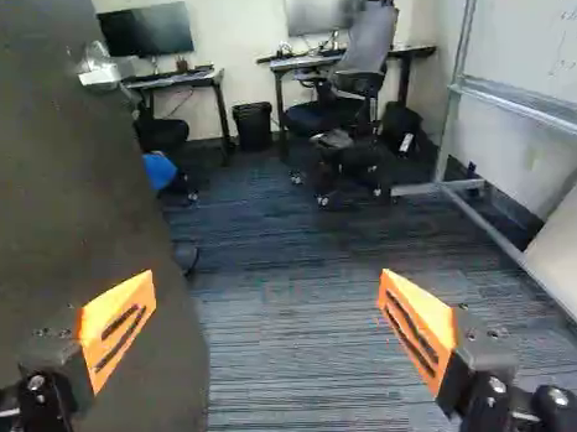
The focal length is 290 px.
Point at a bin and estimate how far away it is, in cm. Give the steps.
Pixel: (253, 124)
Edge pixels: (237, 126), (270, 126)
Apparent size = 270 - 237 = 33 px
Actual size ≈ 31.7 cm
Distance = focal length * actual size / apparent size = 290 * 31.7 / 33 = 278.6 cm
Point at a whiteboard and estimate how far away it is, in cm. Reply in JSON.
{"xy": [572, 14], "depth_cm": 84.8}
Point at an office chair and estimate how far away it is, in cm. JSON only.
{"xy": [354, 58], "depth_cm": 174.6}
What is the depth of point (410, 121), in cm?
241.4
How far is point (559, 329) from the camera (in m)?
1.018
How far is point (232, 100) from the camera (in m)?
2.887
